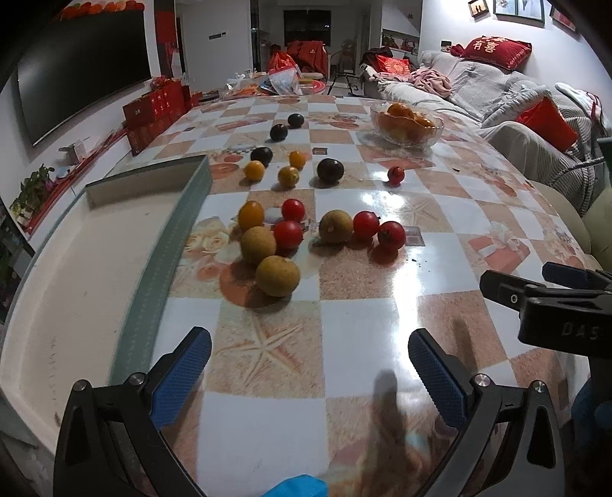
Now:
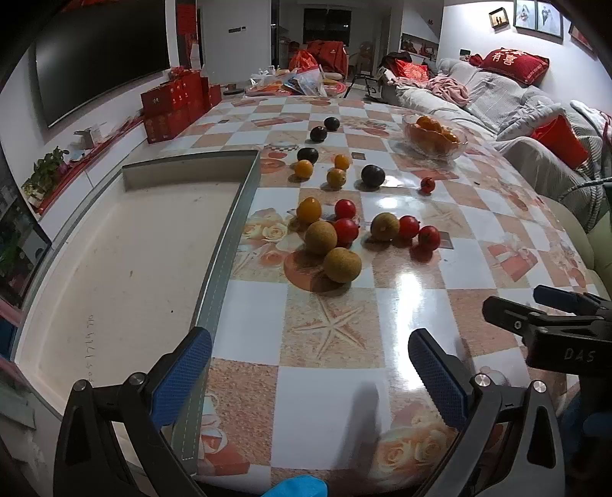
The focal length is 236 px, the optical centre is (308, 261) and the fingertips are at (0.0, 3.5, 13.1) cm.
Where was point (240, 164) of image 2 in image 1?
[189, 171]
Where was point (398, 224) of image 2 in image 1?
[350, 223]
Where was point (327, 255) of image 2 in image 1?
[259, 265]
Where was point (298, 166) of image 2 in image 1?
[248, 168]
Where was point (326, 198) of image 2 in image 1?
[275, 200]
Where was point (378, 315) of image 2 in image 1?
[321, 333]
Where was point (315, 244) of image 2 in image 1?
[248, 254]
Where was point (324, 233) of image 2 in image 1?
[256, 241]
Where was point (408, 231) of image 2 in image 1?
[365, 229]
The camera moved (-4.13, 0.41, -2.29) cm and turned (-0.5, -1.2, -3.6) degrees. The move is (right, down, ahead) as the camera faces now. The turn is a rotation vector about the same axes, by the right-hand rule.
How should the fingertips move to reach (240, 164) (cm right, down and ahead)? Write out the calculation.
In image 1: (189, 171)
Lens distortion: too large to triangulate
Estimated depth ~ 24.6 cm
Right of the camera ~ -7.8 cm
Down from the camera ~ -11.2 cm
Offset = (right, down, depth) - fingertips = (-7.8, -11.2, 24.6) - (0.0, 3.5, 13.1) = (-7.8, -14.7, 11.5) cm
Between the fingers? no
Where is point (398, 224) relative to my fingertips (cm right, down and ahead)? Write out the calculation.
In image 1: (350, 223)
Lens distortion: too large to triangulate
Estimated depth ~ 19.1 cm
Right of the camera ~ 7.7 cm
Down from the camera ~ -3.2 cm
Offset = (right, down, depth) - fingertips = (7.7, -3.2, 19.1) - (0.0, 3.5, 13.1) = (7.7, -6.7, 6.0) cm
Between the fingers? no
